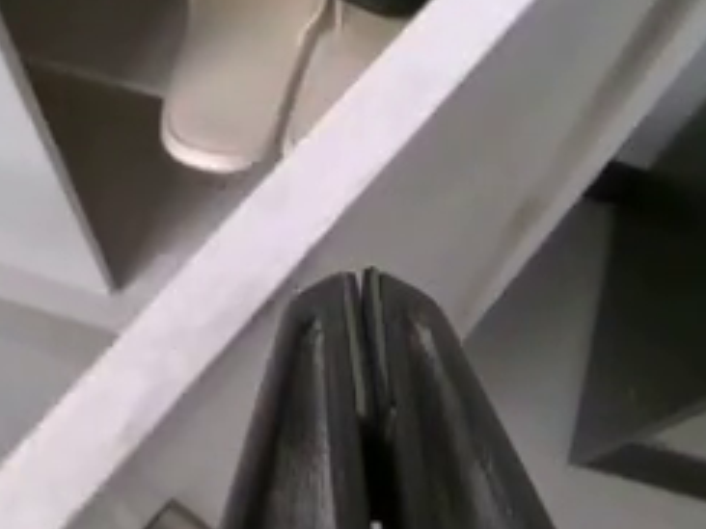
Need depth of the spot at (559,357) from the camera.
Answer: approx. 103.4 cm
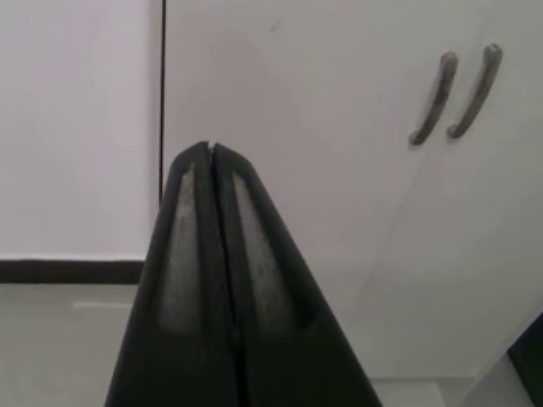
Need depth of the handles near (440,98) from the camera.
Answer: approx. 53.7 cm
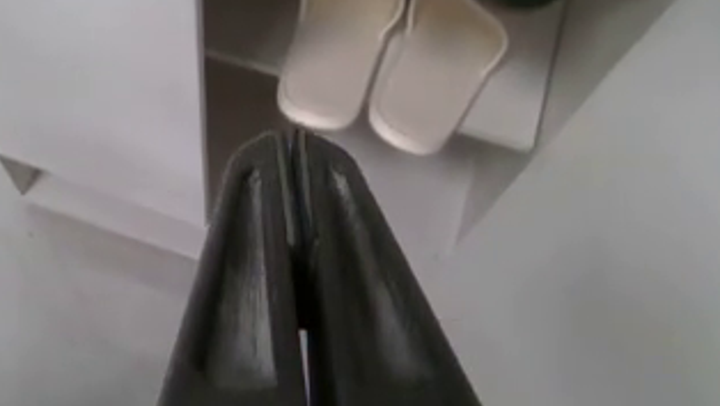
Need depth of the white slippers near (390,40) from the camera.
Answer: approx. 72.3 cm
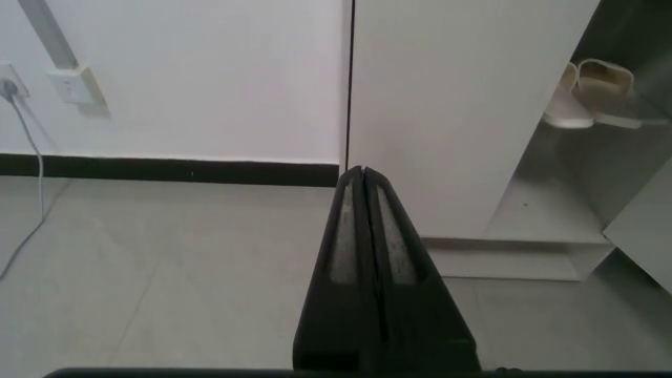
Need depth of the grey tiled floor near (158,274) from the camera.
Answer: approx. 77.7 cm
